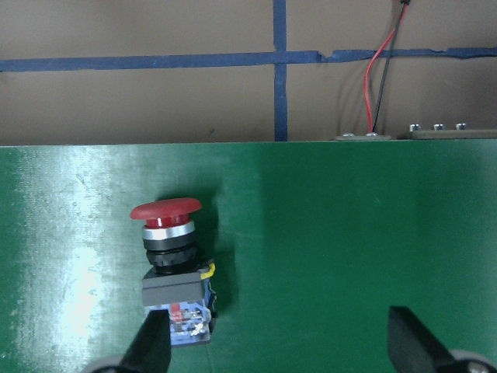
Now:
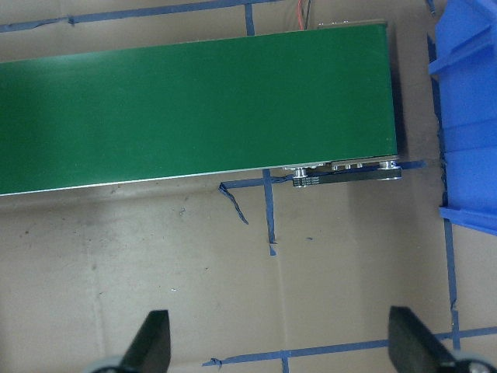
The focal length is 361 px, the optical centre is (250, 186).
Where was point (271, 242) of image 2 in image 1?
out of view
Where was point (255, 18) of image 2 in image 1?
[291, 90]
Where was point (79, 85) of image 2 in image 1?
out of view
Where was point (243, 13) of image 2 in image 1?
[271, 80]
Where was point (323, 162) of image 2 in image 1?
out of view
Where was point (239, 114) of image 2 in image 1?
[248, 283]
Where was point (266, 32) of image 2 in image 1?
[307, 114]
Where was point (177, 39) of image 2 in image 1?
[158, 112]
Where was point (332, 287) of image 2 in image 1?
out of view
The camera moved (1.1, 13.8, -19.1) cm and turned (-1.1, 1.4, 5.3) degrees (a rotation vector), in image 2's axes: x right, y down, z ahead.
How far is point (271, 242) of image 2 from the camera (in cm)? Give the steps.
Match in image 1: out of view, so can't triangulate
Estimated depth ~ 48.8 cm
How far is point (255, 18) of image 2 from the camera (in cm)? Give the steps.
Match in image 1: (291, 90)
Lens distortion: small
Without the rotation = (291, 90) rotated by (1.1, -1.4, -5.3) degrees = (273, 80)
Disparity in y = 80 - 18 = 62 px
Pixels from centre = 80 - 186 = -106 px
Depth = (focal length * move down - pixels from centre * move ahead) / disparity = (361 * 13.8 - (-106) * (-19.1)) / 62 = (4981.8 - 2024.6) / 62 = 2957.2 / 62 = 47.7 cm
